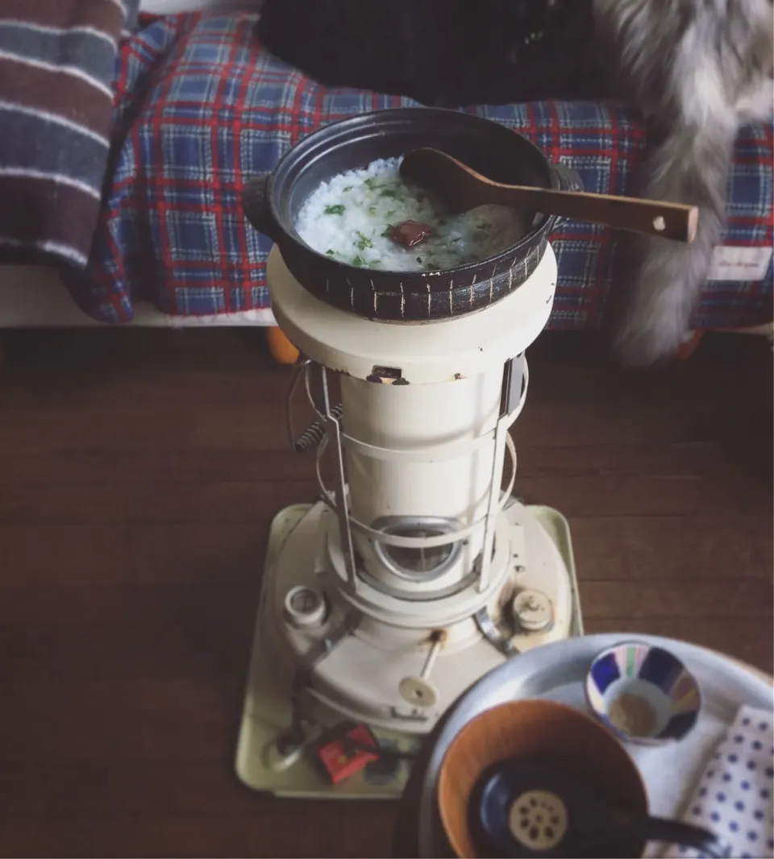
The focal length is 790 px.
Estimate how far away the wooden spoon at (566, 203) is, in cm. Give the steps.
Opposite edges: (400, 171), (694, 237)
True size across the view ≈ 26.6 cm
Size in the image = √((694 - 400)² + (237 - 171)²) = 301 px
Distance = focal length × true size / size in the image = 790 × 26.6 / 301 = 69.8 cm
